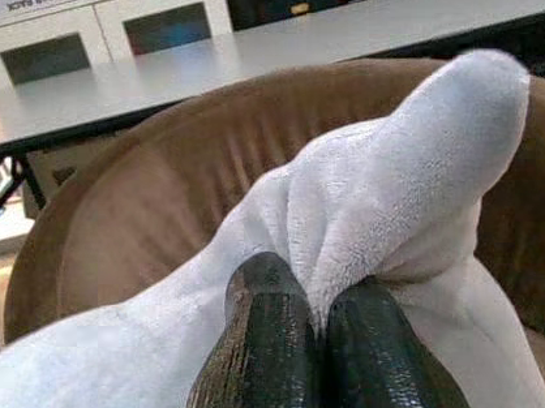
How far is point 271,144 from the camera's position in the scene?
0.792 metres

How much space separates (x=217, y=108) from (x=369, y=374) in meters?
0.773

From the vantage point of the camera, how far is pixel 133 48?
144.6 centimetres

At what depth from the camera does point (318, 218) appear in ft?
0.298

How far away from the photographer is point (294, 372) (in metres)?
0.063

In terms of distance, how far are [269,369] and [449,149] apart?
0.134ft

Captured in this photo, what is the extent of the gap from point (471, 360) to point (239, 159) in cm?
69.6

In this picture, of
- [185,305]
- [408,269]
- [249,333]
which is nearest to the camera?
[249,333]

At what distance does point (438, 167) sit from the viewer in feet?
0.258

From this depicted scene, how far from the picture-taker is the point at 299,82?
2.718 ft

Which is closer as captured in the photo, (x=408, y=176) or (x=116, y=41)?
(x=408, y=176)

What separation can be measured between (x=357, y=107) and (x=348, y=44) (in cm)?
24.6

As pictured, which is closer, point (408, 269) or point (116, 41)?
point (408, 269)

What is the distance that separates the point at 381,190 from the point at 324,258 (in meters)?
0.014

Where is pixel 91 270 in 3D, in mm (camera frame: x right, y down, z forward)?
(-222, 83, 647)

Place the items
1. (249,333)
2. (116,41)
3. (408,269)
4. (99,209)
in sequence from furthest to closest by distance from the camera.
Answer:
1. (116,41)
2. (99,209)
3. (408,269)
4. (249,333)

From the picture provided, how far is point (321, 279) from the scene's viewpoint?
83mm

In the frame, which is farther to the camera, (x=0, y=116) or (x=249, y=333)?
(x=0, y=116)

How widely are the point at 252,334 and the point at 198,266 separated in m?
0.057

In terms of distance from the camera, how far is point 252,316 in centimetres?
7.2

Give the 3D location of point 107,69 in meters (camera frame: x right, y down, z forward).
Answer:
(-0.408, -0.330, 1.334)

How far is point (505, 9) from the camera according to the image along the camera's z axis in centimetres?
97.2

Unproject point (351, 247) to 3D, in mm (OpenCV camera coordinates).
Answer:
(12, 7, 83)
